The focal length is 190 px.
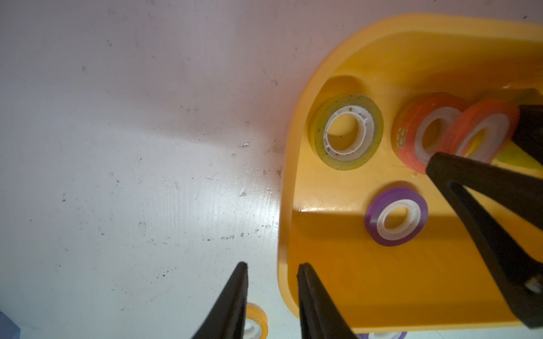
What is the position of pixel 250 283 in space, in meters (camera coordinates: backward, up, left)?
(-0.190, -0.109, 0.021)

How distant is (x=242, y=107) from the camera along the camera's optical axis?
0.453ft

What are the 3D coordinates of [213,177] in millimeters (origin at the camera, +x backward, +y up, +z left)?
(-153, -7, 46)

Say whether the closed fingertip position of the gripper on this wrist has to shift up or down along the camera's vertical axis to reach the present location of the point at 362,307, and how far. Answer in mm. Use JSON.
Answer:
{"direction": "down", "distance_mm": 42}

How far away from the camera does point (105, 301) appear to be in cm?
18.5

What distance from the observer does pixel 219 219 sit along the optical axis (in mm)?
165

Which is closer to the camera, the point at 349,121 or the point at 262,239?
the point at 349,121

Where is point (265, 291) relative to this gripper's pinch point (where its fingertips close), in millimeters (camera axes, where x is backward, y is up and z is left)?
(-100, -69, 6)

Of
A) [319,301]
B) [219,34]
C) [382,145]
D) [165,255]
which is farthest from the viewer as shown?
[165,255]

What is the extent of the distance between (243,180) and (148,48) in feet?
0.344

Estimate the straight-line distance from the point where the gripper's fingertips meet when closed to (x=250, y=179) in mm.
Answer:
75

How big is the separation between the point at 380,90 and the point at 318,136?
5.8 centimetres

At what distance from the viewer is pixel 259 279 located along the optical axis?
189 mm

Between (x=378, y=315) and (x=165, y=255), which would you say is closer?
(x=378, y=315)

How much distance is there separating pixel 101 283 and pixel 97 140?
131 millimetres

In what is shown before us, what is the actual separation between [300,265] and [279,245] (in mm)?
15

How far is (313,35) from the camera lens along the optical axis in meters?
0.127

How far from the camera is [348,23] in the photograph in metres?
0.126

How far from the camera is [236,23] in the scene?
0.122 meters

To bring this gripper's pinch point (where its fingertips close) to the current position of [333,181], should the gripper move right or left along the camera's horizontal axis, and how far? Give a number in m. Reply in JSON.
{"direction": "right", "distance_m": 0.052}

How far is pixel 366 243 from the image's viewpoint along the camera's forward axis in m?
0.178

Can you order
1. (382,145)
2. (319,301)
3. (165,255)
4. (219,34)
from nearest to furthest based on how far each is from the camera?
1. (319,301)
2. (219,34)
3. (382,145)
4. (165,255)

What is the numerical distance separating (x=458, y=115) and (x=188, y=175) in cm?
19.9

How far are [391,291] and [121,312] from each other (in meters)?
0.251

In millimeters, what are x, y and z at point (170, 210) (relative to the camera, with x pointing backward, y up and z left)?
(-159, -34, 85)

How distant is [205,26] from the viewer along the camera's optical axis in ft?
0.400

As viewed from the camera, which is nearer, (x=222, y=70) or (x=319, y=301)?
(x=319, y=301)
